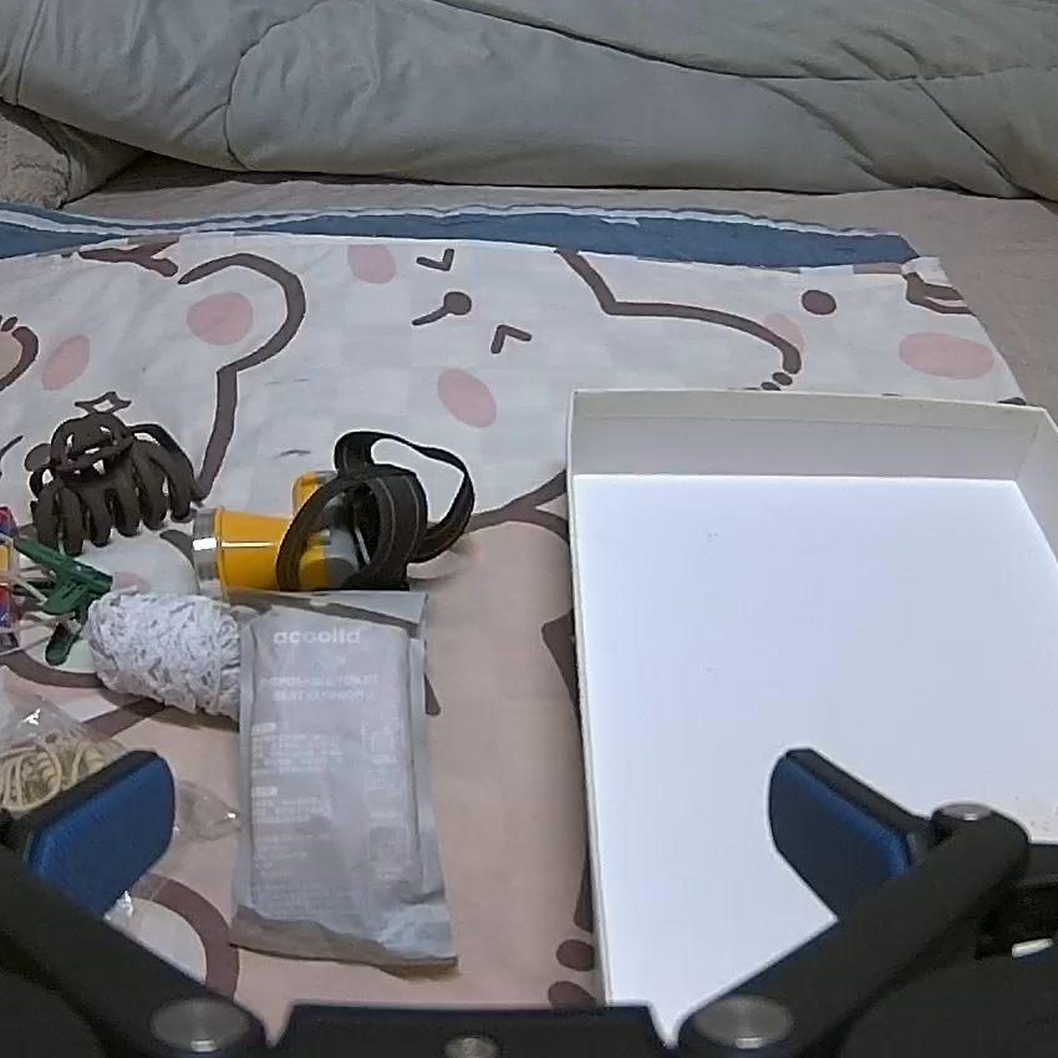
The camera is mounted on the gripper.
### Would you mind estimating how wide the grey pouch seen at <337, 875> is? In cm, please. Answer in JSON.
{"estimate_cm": 6.5}

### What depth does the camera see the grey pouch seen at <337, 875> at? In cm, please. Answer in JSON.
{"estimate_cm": 29.3}

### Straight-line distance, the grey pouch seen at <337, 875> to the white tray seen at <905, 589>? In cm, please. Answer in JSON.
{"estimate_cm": 28.6}

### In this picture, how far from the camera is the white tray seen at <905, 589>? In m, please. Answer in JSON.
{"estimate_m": 0.406}

